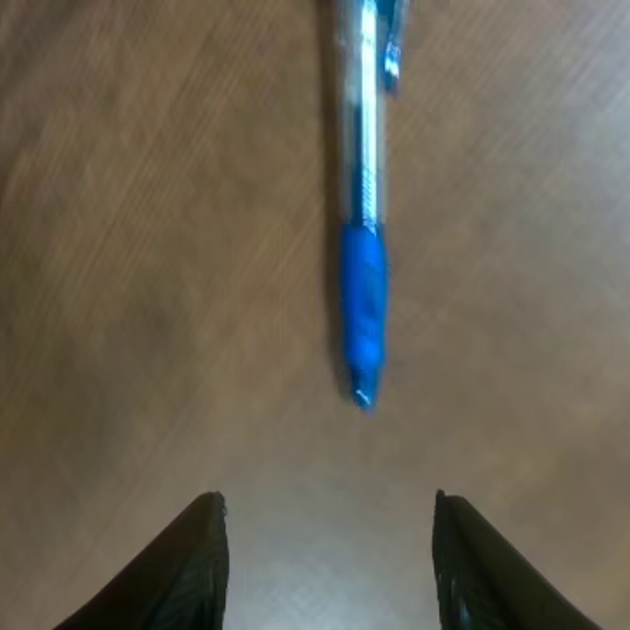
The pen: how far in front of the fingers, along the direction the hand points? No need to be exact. 86 mm
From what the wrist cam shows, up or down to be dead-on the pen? up
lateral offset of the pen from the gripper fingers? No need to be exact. right: 11 mm
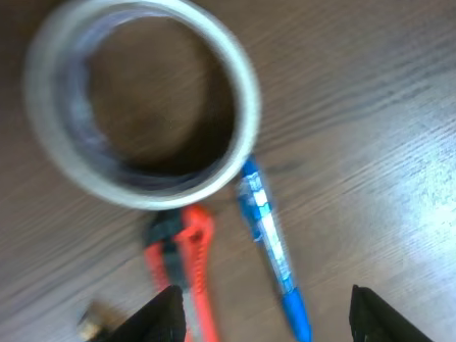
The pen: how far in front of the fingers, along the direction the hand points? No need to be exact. 86 mm
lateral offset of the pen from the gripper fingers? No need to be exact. left: 8 mm
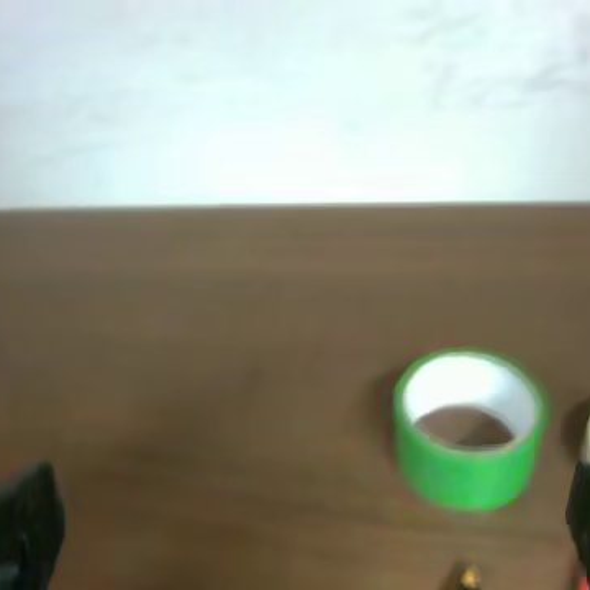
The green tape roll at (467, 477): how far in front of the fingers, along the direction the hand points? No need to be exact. 160 mm
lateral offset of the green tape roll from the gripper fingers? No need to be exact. right: 83 mm
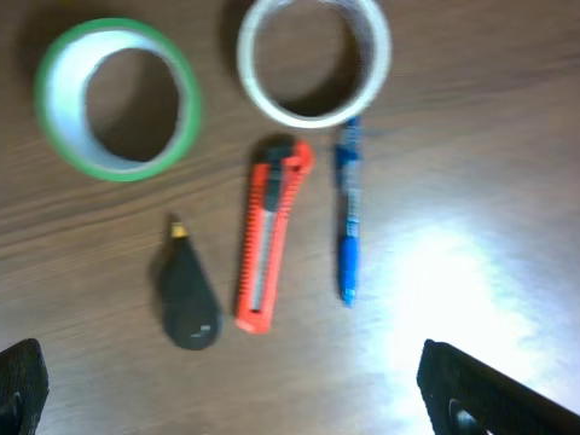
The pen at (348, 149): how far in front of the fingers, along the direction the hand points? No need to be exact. 198 mm
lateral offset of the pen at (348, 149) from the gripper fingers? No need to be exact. right: 78 mm
